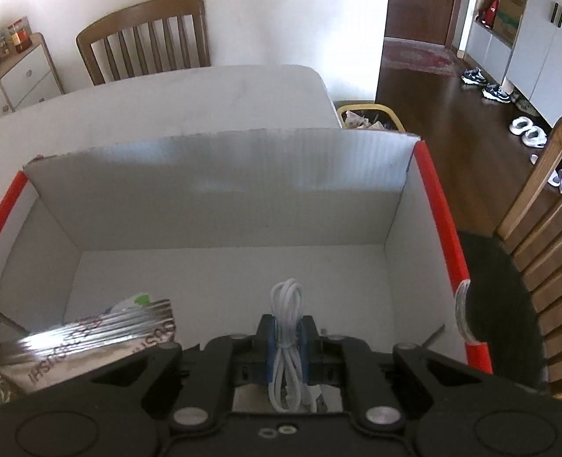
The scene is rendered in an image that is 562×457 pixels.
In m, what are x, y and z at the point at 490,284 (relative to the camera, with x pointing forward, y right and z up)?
(0.523, 0.398, -0.100)

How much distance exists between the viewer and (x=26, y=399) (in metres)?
0.05

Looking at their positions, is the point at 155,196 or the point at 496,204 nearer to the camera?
the point at 155,196

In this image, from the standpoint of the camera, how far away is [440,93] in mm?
1673

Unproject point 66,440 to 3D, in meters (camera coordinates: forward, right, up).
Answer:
(0.038, -0.038, -0.036)

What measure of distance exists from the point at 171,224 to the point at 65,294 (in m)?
0.11

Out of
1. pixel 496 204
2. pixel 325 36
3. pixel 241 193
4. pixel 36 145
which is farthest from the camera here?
pixel 496 204

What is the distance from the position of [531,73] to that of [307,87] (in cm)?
183.1

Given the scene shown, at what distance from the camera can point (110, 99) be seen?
0.42m

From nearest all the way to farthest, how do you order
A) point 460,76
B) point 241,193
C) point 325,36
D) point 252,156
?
point 252,156 → point 241,193 → point 325,36 → point 460,76

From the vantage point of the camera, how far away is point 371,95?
113.2 cm

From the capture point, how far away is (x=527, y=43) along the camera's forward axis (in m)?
1.26

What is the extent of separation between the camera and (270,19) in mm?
899

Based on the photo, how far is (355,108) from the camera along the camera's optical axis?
3.662ft

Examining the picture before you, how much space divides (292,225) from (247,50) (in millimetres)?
973

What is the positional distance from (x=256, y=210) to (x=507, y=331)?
1.726ft

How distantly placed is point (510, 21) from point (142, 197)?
2.31 meters

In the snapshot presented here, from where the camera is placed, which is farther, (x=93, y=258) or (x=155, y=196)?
(x=93, y=258)

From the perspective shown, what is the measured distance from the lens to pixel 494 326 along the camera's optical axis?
0.47 meters

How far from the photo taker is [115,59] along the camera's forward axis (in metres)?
0.88

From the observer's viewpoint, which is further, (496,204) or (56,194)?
(496,204)

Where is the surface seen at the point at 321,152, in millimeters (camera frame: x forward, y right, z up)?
(185, 23, 44)

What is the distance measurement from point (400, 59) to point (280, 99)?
1973 mm
